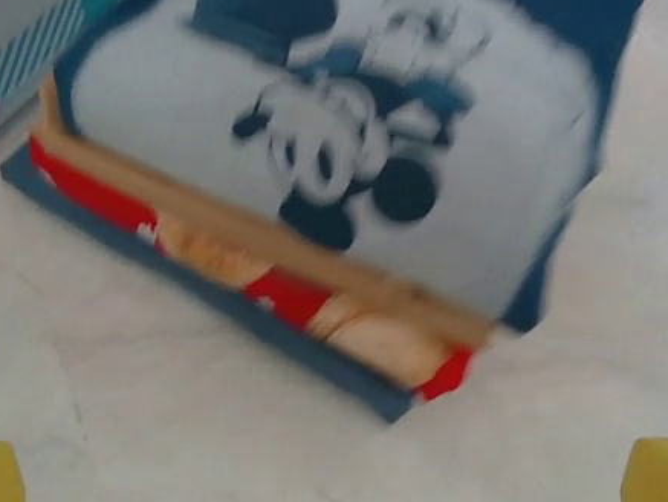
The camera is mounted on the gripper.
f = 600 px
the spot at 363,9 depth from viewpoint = 24.6 centimeters.
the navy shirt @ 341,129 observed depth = 21.5 centimeters.
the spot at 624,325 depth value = 33.2 centimeters.
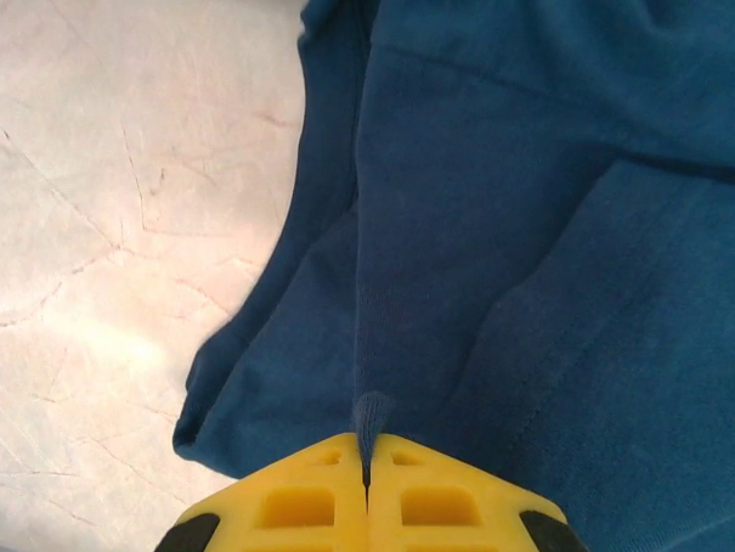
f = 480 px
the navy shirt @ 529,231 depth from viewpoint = 16.9 centimeters.
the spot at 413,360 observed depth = 16.7 centimeters.
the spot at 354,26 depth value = 17.0 centimeters.
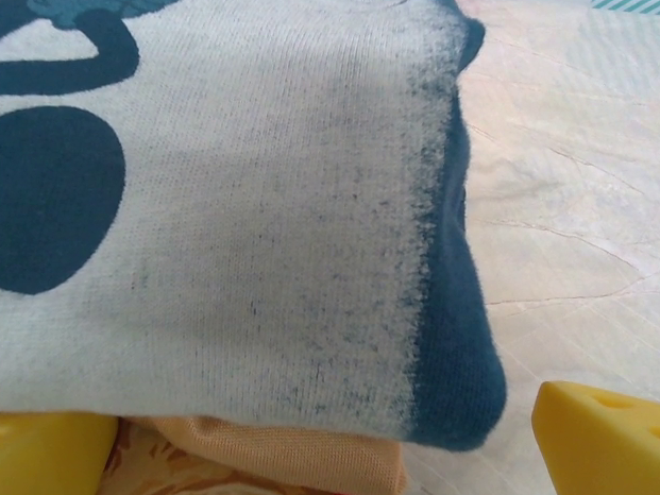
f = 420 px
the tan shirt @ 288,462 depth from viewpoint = 7.5 centimeters.
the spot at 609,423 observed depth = 7.2 centimeters.
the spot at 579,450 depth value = 8.0 centimeters.
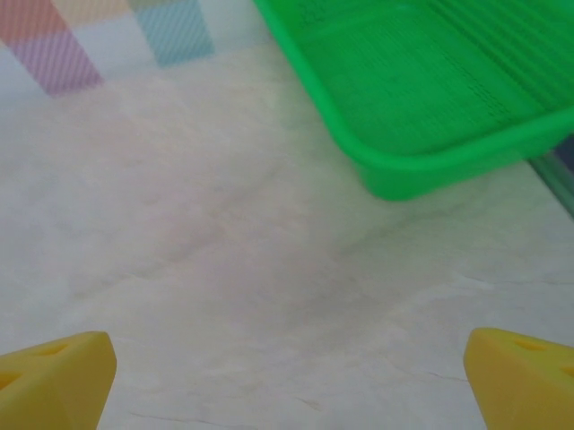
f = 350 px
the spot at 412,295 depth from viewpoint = 29.1 centimeters.
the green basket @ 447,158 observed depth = 24.9 centimeters.
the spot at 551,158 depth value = 34.7 centimeters.
